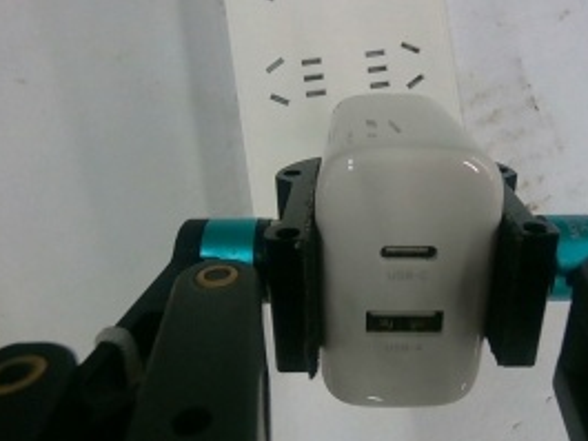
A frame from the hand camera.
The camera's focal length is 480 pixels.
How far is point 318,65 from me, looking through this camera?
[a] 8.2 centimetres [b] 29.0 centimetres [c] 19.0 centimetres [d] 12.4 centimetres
c
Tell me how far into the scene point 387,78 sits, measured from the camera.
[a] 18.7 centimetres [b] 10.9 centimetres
a
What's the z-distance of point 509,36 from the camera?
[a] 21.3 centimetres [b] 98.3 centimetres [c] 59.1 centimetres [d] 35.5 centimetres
a
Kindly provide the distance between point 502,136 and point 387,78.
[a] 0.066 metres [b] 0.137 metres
a
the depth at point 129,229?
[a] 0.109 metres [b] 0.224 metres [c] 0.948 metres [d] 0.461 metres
b
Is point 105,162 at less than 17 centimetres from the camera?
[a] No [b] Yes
a
